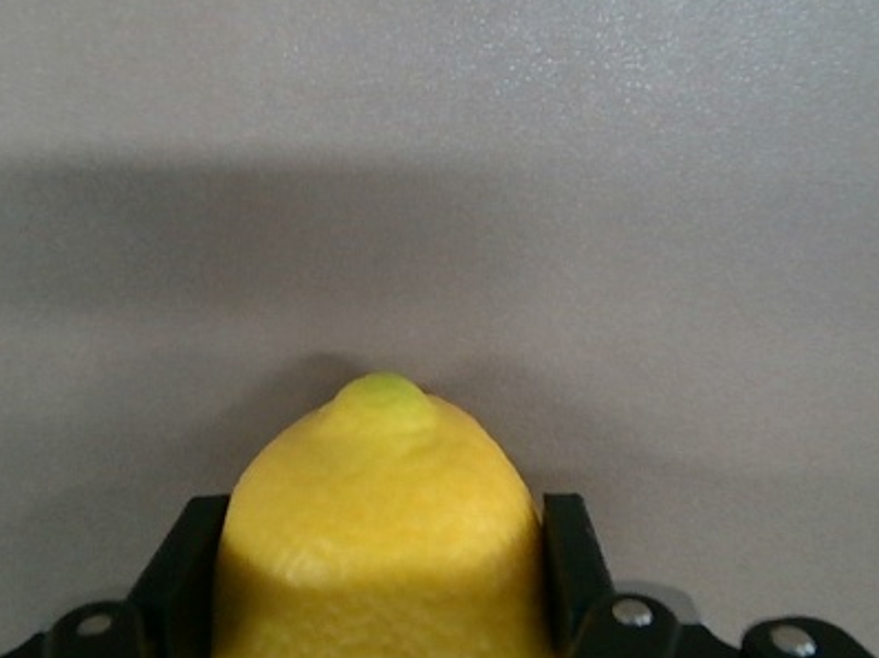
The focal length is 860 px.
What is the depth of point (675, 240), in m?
0.171
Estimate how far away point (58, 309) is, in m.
0.169
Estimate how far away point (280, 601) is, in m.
0.122
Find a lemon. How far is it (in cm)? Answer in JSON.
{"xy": [380, 588], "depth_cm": 12.0}
